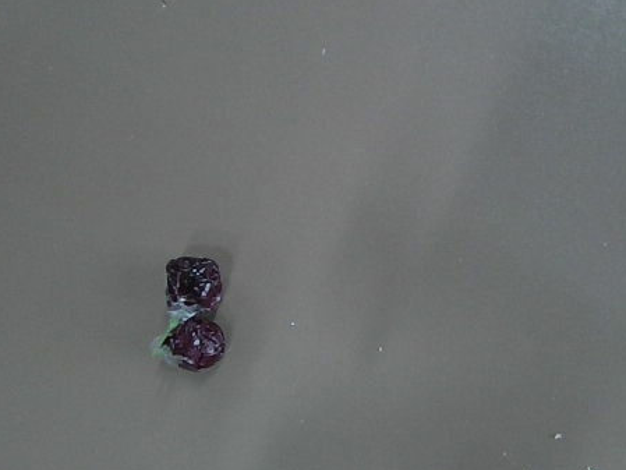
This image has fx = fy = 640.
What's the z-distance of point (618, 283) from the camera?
10.3 in.

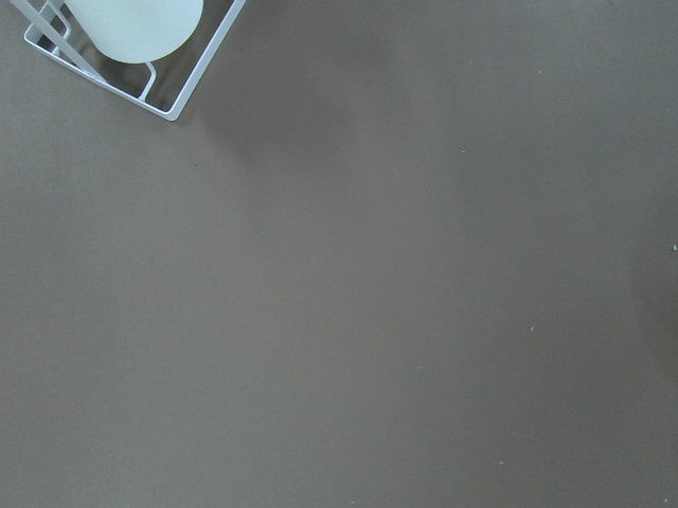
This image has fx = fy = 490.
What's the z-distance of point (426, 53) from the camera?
15.4 in.

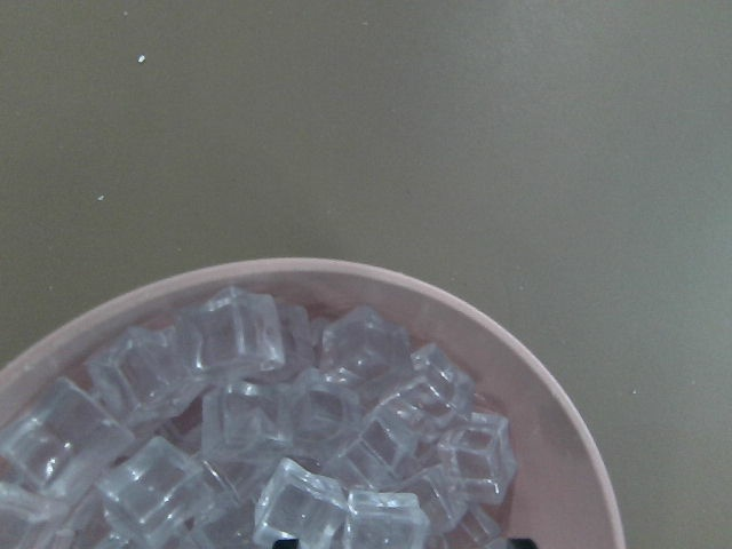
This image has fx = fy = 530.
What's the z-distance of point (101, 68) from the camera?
8.5 in.

